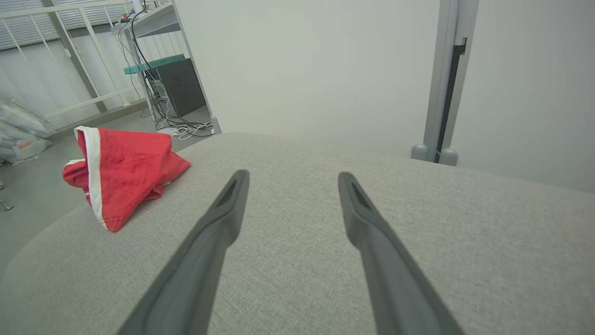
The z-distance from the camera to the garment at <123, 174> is 33.5 centimetres.
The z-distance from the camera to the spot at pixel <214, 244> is 7.0 centimetres.
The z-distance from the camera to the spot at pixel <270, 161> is 41.3 centimetres.
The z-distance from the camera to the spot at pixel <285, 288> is 19.9 centimetres.
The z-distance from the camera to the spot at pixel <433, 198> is 27.1 centimetres.
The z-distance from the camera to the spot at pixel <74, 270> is 26.6 centimetres.
